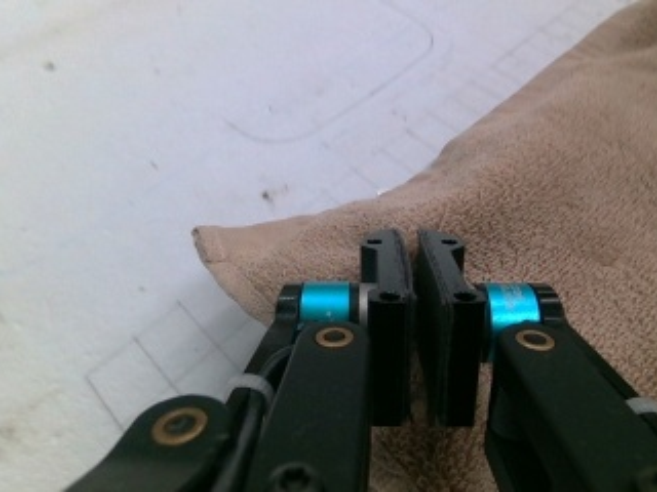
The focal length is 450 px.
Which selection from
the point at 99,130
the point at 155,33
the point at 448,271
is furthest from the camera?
the point at 155,33

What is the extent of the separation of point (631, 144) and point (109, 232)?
221mm

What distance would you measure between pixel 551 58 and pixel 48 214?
286 millimetres

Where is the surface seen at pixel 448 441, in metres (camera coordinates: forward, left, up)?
(0.110, -0.031, -0.050)

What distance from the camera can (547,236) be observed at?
15.7 cm

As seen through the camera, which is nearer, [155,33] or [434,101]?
[434,101]

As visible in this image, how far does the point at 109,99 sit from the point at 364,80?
0.136 m

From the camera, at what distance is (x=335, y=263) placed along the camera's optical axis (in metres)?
0.152

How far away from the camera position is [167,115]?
0.237 meters

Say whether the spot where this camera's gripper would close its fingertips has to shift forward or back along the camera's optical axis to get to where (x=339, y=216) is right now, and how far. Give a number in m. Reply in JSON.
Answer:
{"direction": "forward", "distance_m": 0.053}

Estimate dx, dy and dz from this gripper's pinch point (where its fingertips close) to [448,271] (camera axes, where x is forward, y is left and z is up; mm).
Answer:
(-22, -6, 2)

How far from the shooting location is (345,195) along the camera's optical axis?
207 millimetres

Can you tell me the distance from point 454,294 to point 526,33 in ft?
0.878

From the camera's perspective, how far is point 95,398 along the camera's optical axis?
0.524 feet

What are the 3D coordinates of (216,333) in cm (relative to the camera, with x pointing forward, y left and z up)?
(17.2, 4.2, -3.3)

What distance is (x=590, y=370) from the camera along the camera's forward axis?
61 mm

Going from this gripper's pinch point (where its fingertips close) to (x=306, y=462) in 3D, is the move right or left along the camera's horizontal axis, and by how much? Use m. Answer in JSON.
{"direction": "left", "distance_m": 0.021}

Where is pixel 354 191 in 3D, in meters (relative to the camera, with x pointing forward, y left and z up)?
(0.208, -0.012, 0.025)

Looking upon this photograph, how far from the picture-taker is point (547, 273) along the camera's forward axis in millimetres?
150

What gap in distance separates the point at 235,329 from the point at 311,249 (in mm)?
44

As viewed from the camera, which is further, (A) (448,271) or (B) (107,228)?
(B) (107,228)

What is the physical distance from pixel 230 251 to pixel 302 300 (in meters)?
0.081

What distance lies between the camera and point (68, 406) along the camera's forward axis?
158 mm

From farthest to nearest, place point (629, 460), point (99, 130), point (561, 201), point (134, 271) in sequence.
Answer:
point (99, 130), point (134, 271), point (561, 201), point (629, 460)

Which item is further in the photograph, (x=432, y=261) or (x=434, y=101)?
(x=434, y=101)

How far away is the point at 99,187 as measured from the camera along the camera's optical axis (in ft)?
0.691

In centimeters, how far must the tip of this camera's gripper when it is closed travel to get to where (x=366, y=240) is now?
1.5
